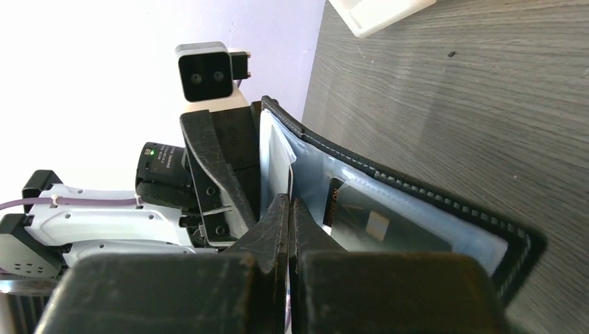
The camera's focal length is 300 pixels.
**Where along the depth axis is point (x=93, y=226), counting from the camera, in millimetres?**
It's roughly 347 mm from the lens.

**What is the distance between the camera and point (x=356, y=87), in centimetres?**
I'd say 36.7 cm.

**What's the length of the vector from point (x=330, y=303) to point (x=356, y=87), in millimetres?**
Just about 362 mm.

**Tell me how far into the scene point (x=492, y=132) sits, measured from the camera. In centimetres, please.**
I'd say 16.7 cm.

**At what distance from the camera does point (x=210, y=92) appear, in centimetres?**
Close to 25.2 cm.

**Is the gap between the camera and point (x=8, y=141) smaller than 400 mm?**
No

